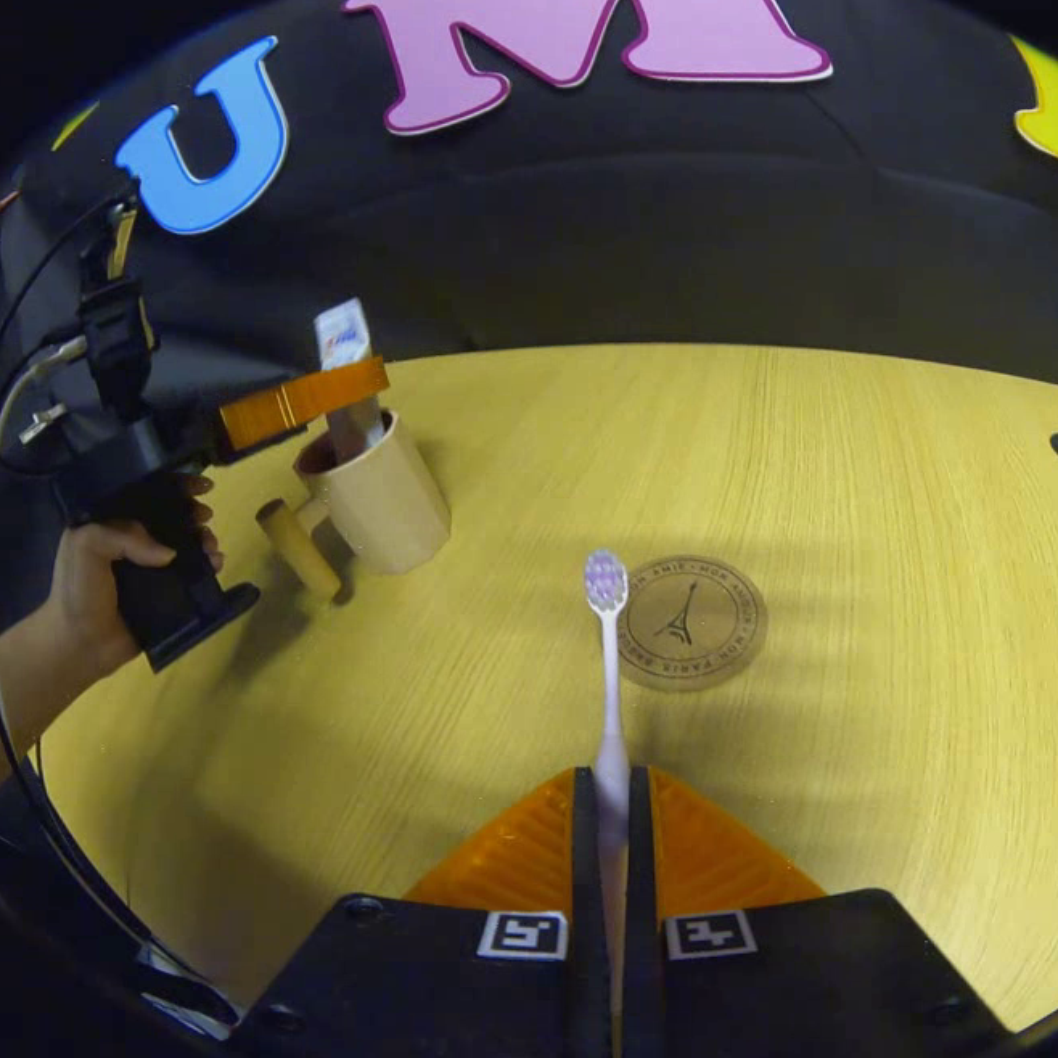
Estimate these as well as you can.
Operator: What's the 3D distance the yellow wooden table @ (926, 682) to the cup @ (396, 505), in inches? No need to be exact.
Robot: 13 inches
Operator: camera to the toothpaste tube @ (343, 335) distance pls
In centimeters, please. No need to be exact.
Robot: 27 centimeters
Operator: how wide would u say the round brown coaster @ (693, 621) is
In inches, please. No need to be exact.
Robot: 3 inches
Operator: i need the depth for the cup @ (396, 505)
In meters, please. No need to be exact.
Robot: 0.31 meters
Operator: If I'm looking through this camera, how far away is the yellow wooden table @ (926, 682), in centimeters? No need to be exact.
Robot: 21 centimeters
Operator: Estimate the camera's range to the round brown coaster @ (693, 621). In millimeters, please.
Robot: 267 millimeters
